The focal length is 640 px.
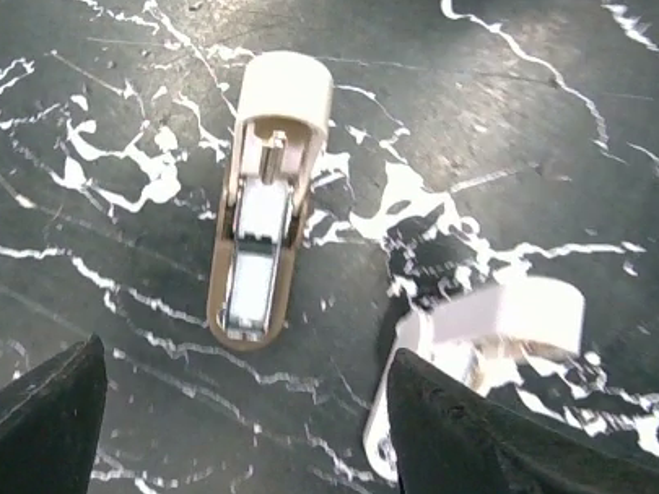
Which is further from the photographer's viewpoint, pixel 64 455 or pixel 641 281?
pixel 641 281

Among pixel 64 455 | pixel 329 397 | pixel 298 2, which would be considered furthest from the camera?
pixel 329 397

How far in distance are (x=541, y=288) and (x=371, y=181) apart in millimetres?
75

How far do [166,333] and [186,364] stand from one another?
0.014m

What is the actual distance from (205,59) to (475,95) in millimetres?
90

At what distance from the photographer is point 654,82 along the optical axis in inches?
8.97

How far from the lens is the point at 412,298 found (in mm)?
234

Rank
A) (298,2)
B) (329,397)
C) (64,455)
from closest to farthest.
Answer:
1. (64,455)
2. (298,2)
3. (329,397)

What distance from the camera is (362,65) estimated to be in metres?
0.214

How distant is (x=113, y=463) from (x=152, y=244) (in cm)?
8.8

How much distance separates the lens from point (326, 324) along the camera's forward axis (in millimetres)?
232

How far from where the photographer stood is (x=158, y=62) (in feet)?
0.674

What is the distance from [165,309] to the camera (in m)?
0.223

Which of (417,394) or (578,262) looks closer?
(417,394)

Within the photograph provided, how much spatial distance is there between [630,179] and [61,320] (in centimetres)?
20.6

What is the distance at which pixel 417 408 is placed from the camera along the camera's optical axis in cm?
12.2

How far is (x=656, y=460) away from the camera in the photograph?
260mm

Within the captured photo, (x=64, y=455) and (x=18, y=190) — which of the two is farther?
(x=18, y=190)

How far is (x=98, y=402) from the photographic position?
0.453 feet

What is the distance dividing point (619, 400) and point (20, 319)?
0.225m

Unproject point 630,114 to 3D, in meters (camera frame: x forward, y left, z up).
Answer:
(0.229, -0.100, 0.044)

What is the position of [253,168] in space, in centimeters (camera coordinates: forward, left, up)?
(18.7, 2.3, 2.3)

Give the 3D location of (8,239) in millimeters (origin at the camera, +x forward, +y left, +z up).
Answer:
(211, 111, 3)
